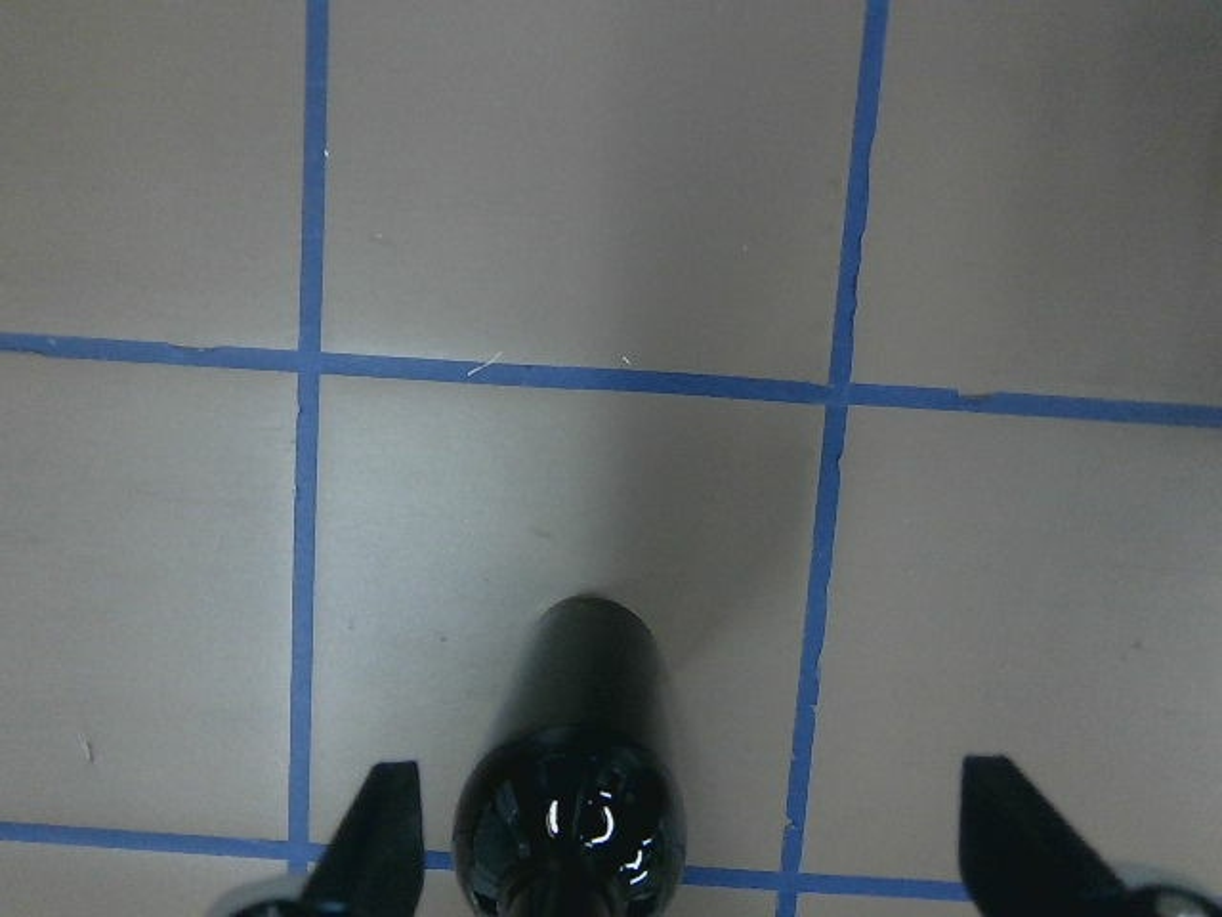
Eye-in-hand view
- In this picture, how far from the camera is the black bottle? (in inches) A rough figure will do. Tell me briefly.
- Roughly 10 in from the viewpoint.
